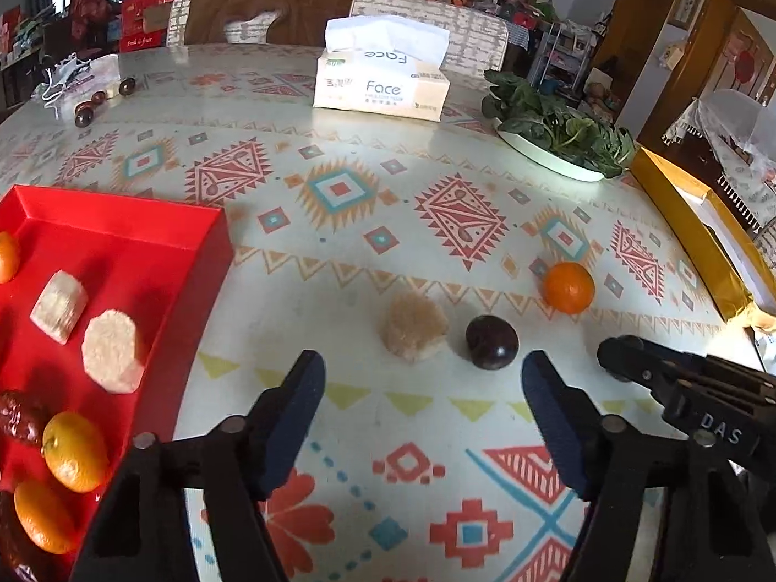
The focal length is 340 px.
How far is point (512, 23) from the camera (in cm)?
212.8
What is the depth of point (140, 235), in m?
0.15
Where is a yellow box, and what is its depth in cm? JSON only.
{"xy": [694, 230], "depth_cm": 31.3}
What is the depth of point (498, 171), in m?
0.31
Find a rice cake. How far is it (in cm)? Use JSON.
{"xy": [414, 335], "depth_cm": 14.9}
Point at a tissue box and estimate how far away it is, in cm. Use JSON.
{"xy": [381, 81], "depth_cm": 29.9}
